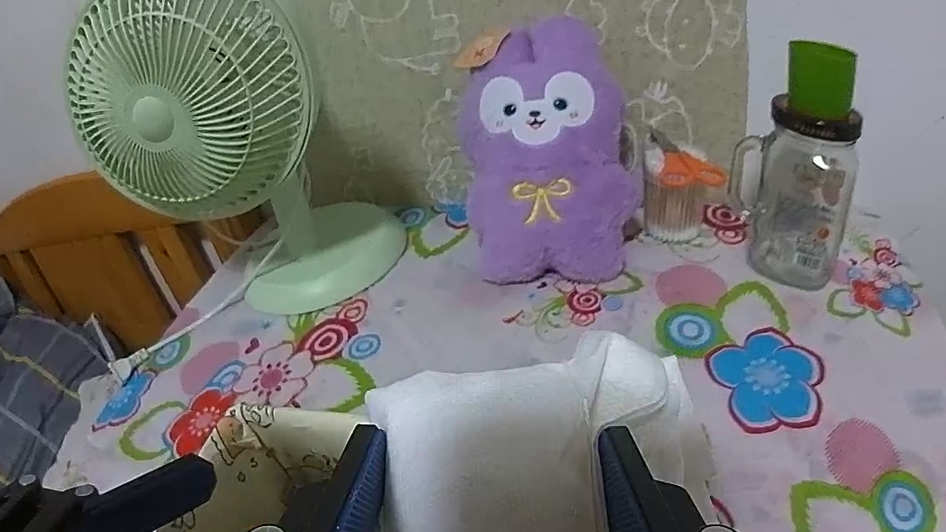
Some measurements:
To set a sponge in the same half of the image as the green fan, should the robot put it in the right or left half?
left

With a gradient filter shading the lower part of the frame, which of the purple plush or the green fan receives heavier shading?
the purple plush

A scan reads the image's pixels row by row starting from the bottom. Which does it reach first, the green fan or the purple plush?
the purple plush

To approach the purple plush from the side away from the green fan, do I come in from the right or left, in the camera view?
right

